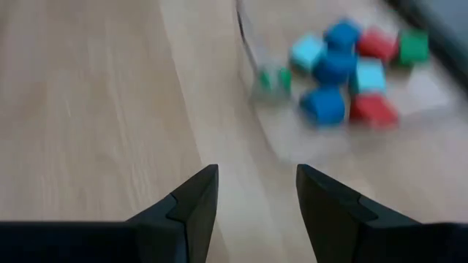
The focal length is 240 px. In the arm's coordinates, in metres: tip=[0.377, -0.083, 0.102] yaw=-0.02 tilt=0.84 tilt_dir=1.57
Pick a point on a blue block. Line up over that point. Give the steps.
Blue block: at (322, 102)
Where the gripper would land: (251, 213)
Error right in the picture ≈ 0.071 m
Error up in the picture ≈ 0.097 m
Picture right, in the arm's axes = (cos(yaw), sin(yaw)) = (cos(-0.02), sin(-0.02)) = (1.000, -0.020)
Picture up, in the arm's axes = (-sin(yaw), cos(yaw)) = (0.020, 1.000)
Move = error right · picture right + error up · picture up = 0.071 · (1.000, -0.020) + 0.097 · (0.020, 1.000) = (0.073, 0.096) m
Target = tip + move = (0.377, -0.083) + (0.073, 0.096) = (0.450, 0.013) m
Length of the move = √(0.073² + 0.096²) = 0.121 m
Lined up already (within 0.02 m)? 0.121 ≥ 0.02, so no
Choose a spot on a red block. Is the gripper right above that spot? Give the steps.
Red block: at (377, 46)
Where the gripper would land: (251, 213)
Error right in the picture ≈ 0.143 m
Error up in the picture ≈ 0.169 m
Picture right, in the arm's axes = (cos(yaw), sin(yaw)) = (cos(-0.02), sin(-0.02)) = (1.000, -0.020)
Picture up, in the arm's axes = (-sin(yaw), cos(yaw)) = (0.020, 1.000)
Move = error right · picture right + error up · picture up = 0.143 · (1.000, -0.020) + 0.169 · (0.020, 1.000) = (0.146, 0.166) m
Target = tip + move = (0.377, -0.083) + (0.146, 0.166) = (0.523, 0.083) m
Length of the move = √(0.146² + 0.166²) = 0.221 m
Lined up (within 0.02 m)? 0.221 ≥ 0.02, so no
